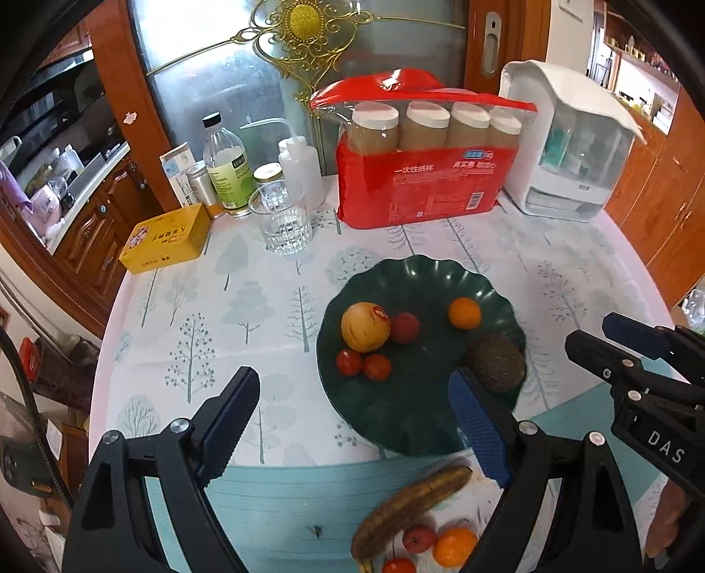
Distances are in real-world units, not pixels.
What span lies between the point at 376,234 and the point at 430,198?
3.97 inches

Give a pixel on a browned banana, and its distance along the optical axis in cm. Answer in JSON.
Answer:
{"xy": [410, 507], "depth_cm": 18.5}

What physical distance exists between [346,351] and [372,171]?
0.214 metres

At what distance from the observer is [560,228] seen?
0.407 meters

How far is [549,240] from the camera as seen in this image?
0.389 meters

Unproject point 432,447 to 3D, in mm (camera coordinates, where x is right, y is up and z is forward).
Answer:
(79, -143, 224)

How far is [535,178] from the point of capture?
346 millimetres

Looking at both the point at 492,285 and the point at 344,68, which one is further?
the point at 344,68

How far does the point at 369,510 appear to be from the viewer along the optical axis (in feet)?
0.689

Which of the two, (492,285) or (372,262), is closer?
(492,285)

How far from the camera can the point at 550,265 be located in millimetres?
359

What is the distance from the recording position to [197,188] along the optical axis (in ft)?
1.329

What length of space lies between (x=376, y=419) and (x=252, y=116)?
0.538 m

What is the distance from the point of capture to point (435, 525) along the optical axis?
0.635ft

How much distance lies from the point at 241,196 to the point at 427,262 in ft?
1.082

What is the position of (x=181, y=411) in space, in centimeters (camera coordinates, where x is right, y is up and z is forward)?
(-21.3, -14.2, 27.0)

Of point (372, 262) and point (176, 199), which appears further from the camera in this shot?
point (176, 199)

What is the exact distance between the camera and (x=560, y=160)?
346 mm
